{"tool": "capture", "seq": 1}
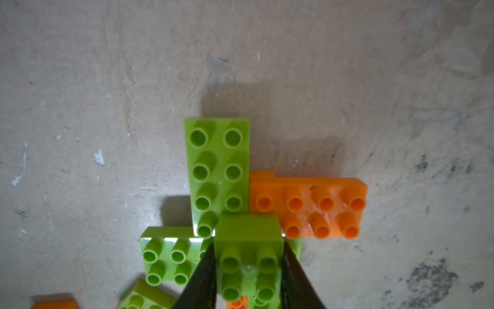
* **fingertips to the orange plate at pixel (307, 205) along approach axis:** 11 mm
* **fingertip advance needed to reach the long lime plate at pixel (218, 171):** 12 mm
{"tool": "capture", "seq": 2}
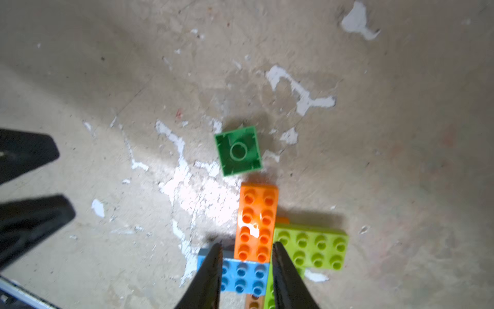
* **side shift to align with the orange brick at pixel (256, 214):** right by 8 mm
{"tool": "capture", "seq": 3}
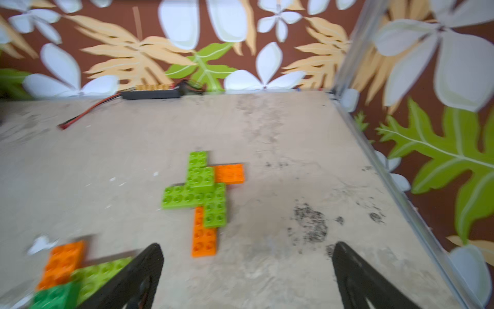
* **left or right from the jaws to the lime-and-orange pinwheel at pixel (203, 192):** left
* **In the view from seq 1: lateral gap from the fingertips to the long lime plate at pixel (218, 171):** left by 15 mm
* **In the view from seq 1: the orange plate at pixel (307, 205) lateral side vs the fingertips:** right
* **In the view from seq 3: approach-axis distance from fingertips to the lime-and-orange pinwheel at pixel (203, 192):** 152 mm
